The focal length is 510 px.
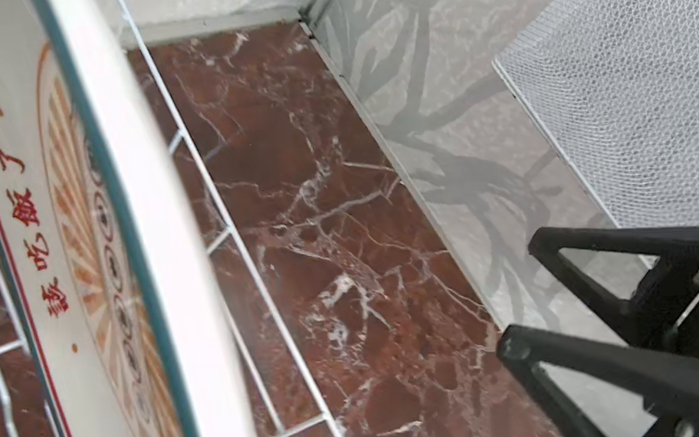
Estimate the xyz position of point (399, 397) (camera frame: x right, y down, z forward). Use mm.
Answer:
(47, 173, 542)

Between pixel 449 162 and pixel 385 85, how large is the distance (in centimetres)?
13.9

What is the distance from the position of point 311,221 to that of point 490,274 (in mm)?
298

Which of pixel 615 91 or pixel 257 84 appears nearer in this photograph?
pixel 615 91

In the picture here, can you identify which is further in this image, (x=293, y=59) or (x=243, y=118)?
(x=293, y=59)

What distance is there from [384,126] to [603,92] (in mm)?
291

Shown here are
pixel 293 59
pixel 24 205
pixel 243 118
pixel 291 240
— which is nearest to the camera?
pixel 24 205

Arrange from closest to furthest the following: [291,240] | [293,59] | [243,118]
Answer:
[291,240] < [243,118] < [293,59]

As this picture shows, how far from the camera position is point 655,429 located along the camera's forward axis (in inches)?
8.26

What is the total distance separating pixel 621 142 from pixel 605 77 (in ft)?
0.215

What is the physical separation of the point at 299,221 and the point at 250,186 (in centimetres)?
6.5

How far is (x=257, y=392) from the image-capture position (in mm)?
456

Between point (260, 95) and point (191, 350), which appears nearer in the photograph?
point (191, 350)

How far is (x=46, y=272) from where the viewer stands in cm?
14.7

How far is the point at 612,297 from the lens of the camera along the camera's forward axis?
0.315 m

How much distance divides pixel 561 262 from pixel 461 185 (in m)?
0.436

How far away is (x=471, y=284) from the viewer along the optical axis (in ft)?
2.244

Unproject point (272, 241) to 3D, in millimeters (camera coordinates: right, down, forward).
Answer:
(-85, 24, 539)

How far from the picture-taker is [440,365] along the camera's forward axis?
0.593m

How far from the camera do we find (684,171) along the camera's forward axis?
57.0 cm

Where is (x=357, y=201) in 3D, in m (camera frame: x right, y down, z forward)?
(0.004, -0.018, 0.637)

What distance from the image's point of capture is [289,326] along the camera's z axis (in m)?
0.505

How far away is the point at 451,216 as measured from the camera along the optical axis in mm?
763
